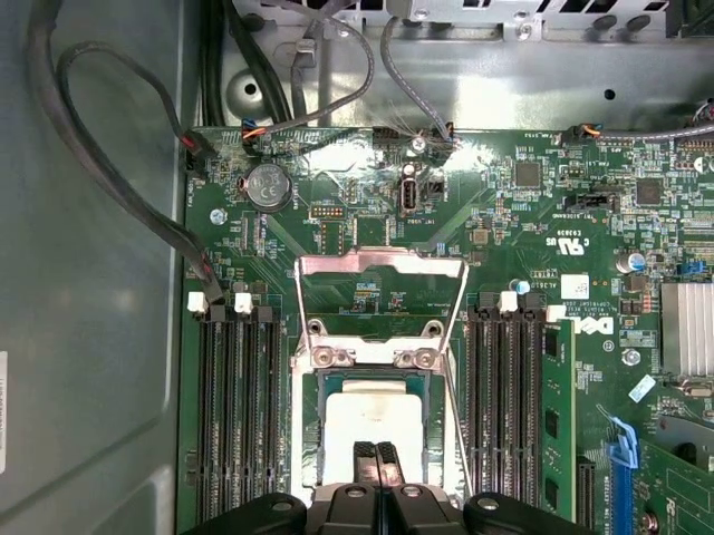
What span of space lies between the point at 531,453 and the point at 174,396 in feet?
0.546

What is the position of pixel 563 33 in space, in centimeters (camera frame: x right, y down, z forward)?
(10.7, -12.4, 22.6)

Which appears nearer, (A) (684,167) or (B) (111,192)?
(B) (111,192)

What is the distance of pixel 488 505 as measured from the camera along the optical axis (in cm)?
9.9

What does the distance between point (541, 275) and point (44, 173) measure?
195 mm

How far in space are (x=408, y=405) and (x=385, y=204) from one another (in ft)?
0.304

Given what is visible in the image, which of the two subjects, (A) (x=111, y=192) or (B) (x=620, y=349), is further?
(B) (x=620, y=349)

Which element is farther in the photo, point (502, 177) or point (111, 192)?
point (502, 177)

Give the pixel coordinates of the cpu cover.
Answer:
[379, 264]

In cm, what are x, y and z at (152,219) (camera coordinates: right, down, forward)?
(-6.5, -1.7, 13.9)

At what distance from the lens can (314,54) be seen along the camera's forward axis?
0.226 metres

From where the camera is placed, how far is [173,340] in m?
0.201

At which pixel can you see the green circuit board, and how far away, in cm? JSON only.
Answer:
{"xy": [502, 223], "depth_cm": 20.8}

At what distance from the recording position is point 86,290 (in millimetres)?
139

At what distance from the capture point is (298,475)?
0.662ft

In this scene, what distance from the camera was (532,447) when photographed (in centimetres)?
20.0

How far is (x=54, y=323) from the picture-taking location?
12.4 cm

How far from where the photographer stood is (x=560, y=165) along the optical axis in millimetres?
209

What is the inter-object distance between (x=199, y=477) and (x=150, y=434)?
3.6 cm
